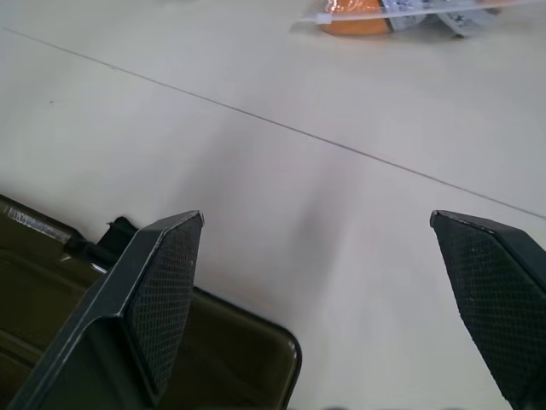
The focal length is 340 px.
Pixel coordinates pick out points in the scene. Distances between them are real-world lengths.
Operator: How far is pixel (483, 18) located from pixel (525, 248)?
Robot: About 33.1 centimeters.
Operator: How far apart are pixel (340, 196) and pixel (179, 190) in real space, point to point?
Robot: About 9.9 centimeters.
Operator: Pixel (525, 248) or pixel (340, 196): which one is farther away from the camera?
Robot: Pixel (340, 196).
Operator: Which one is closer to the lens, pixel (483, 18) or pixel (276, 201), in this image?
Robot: Pixel (276, 201).
